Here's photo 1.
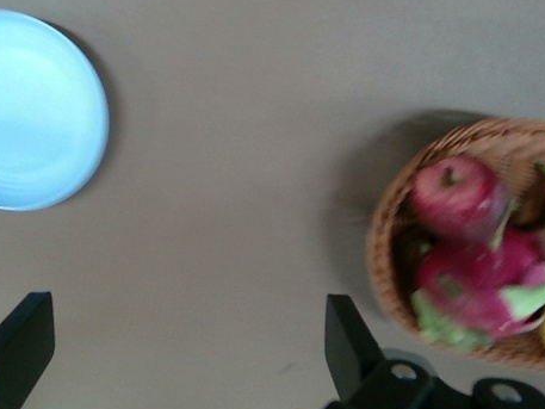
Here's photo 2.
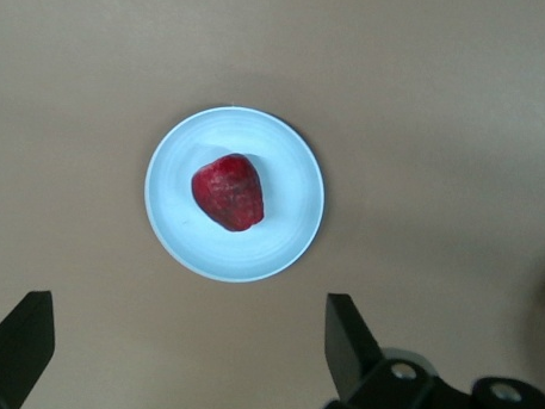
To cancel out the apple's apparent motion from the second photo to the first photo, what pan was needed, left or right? right
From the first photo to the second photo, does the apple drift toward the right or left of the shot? left
